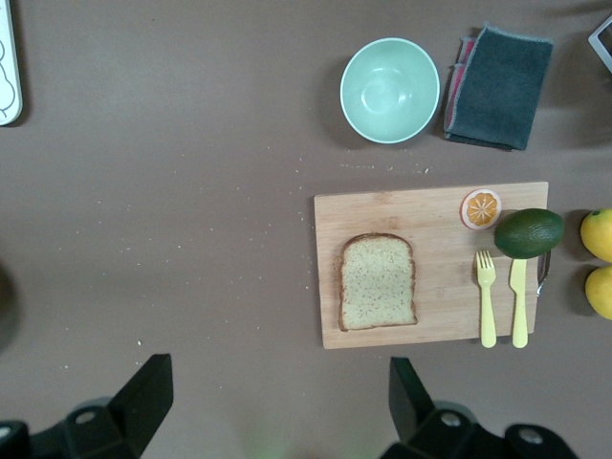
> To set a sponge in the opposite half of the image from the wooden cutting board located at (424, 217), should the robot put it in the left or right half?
left
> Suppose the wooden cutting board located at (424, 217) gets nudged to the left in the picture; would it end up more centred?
yes
